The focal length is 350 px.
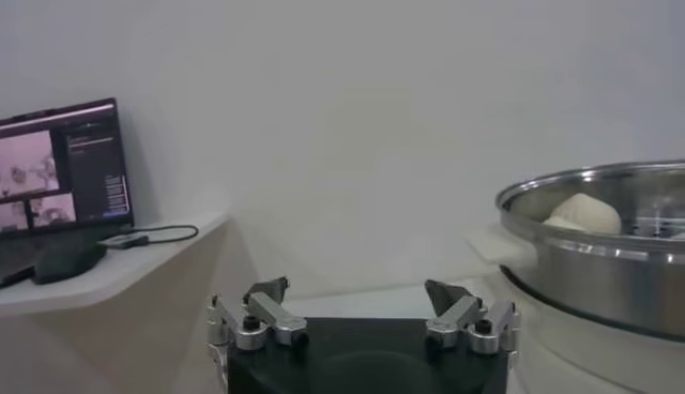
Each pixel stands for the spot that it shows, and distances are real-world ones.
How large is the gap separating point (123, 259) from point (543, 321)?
520mm

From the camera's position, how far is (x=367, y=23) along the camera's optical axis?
0.635 metres

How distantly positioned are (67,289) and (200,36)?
0.497m

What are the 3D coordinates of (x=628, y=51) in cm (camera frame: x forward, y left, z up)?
(59.8, -48.8, 25.1)

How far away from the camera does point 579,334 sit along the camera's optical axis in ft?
0.961

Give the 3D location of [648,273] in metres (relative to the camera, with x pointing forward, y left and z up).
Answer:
(0.242, -0.211, -0.052)

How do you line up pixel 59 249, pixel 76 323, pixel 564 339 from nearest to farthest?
1. pixel 564 339
2. pixel 59 249
3. pixel 76 323

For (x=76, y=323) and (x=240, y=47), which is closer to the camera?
(x=240, y=47)

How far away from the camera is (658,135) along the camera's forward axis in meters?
0.608

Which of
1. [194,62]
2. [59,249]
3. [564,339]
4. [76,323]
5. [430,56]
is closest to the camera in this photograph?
[564,339]

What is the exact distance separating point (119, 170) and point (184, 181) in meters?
0.120

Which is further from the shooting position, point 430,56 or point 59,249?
point 430,56

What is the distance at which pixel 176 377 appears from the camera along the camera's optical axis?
2.672ft

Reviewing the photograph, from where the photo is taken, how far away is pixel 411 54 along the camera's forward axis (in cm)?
63.6

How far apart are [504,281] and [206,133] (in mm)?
596

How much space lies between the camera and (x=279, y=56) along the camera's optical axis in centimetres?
66.1

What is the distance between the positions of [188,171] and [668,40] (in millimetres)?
896

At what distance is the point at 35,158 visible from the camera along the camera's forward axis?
2.307 feet

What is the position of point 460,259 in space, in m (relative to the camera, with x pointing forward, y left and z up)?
(0.689, -0.228, -0.119)

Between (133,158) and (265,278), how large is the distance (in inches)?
14.65

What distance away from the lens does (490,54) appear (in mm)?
622

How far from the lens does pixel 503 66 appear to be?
62.4cm

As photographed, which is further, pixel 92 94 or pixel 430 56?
pixel 92 94
